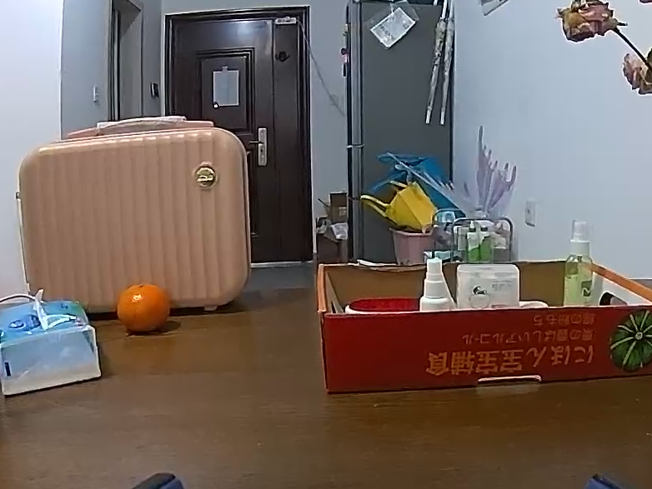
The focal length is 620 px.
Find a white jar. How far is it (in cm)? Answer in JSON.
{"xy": [486, 286], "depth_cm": 60.8}
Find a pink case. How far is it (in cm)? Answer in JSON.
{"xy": [136, 219], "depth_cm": 72.0}
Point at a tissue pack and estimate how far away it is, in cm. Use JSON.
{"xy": [48, 343], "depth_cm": 51.5}
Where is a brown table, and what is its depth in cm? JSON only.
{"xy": [389, 436], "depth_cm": 44.3}
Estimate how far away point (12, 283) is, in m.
2.666
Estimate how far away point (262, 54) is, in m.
4.558
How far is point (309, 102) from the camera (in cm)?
471.6
